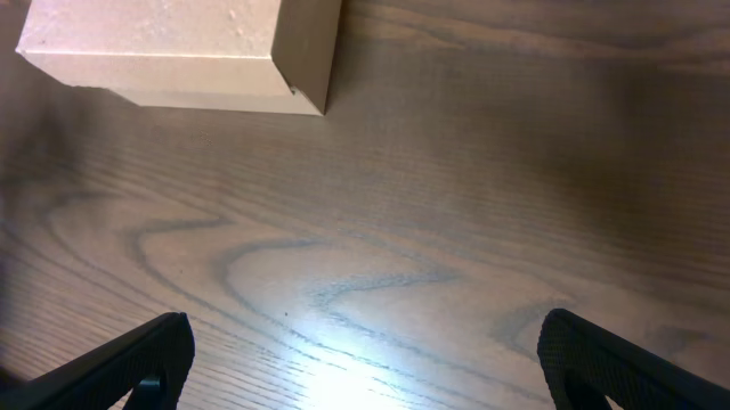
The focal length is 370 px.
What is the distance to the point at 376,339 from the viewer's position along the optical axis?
0.930 ft

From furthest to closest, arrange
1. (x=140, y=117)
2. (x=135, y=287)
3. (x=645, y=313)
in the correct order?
(x=140, y=117)
(x=135, y=287)
(x=645, y=313)

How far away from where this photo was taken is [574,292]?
260 mm

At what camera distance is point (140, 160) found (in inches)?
13.83

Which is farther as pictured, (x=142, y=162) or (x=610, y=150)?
(x=142, y=162)

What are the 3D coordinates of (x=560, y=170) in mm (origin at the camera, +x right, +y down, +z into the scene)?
(147, -25, 273)

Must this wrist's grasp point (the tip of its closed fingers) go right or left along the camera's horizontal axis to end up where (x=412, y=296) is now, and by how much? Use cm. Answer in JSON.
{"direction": "right", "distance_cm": 3.9}

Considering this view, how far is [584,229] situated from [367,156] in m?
0.170

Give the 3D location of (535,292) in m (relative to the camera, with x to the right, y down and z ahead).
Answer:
(0.125, 0.064, 0.265)

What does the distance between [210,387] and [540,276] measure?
278 millimetres

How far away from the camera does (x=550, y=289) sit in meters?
0.263

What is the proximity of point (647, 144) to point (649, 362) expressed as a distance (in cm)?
25.9

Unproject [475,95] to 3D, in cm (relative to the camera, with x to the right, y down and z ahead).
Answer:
(9.0, -8.6, 29.4)

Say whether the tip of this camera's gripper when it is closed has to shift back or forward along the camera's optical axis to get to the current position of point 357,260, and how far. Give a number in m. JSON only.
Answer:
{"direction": "forward", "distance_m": 0.200}

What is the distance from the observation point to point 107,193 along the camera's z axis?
35.4cm

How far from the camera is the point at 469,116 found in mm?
292

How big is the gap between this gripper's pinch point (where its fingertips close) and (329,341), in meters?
0.211

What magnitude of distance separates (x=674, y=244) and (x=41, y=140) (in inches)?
22.45

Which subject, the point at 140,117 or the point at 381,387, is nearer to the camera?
the point at 381,387

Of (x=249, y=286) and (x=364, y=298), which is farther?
(x=249, y=286)

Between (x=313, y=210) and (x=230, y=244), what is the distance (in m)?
0.079

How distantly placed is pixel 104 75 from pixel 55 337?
0.257 metres

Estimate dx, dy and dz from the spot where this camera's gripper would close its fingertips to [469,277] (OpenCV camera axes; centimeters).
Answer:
(8.1, 2.0, 18.1)

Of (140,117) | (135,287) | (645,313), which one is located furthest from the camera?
(140,117)

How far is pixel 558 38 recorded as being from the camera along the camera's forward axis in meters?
0.286

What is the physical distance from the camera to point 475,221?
281 mm

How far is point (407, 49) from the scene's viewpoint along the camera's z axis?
0.311 metres
